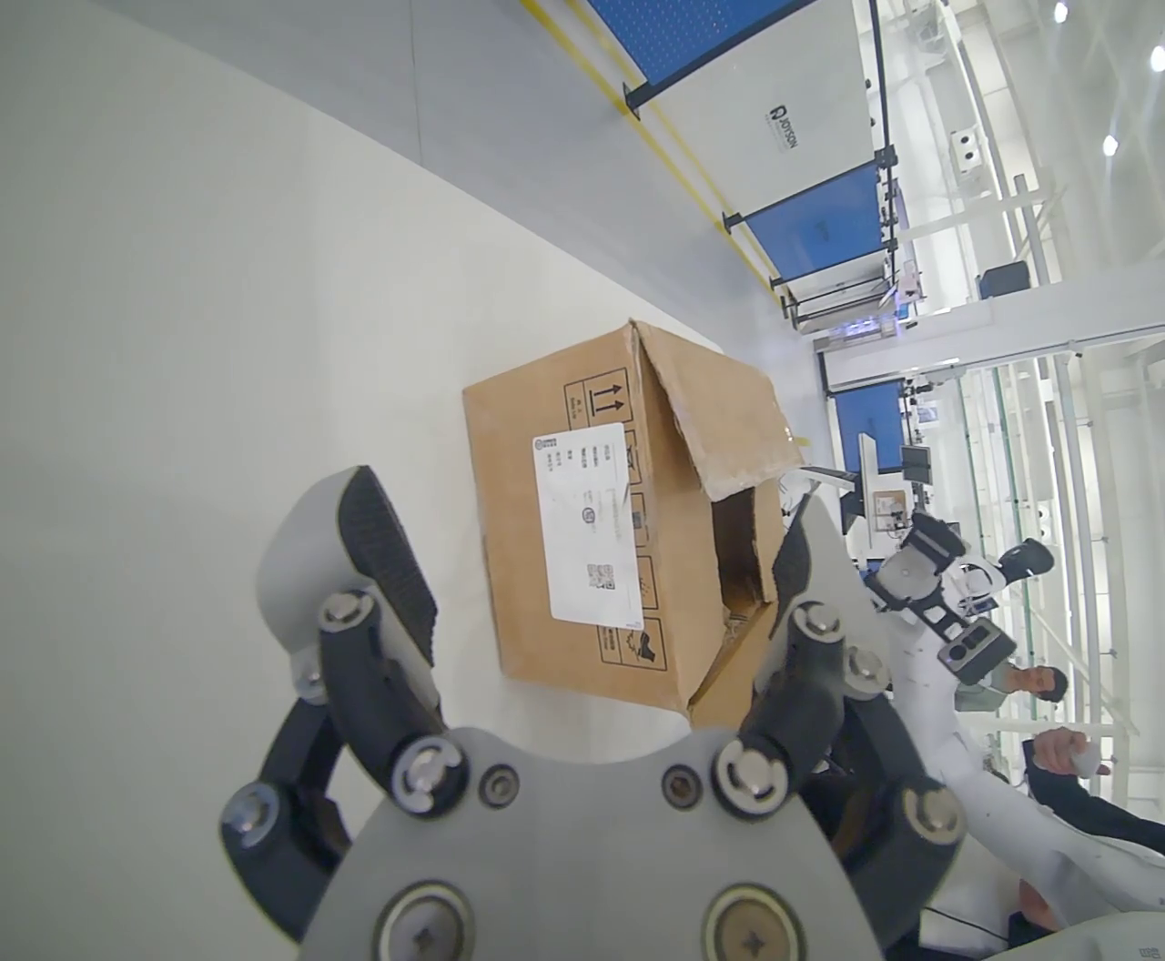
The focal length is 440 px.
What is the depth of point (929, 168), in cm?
391.4
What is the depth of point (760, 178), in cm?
272.4
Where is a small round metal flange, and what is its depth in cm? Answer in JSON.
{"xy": [426, 922], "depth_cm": 4.7}
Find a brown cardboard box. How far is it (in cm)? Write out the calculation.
Position in the image: (697, 421)
Edges: (587, 691), (649, 326)
Span in the image = √((649 − 587)² + (691 − 326)²) = 370 px
Real span ≈ 24.6 cm
Distance from the camera = focal length × real span ÷ span in the image = 440 × 24.6 ÷ 370 = 29.3 cm
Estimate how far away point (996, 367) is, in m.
4.44
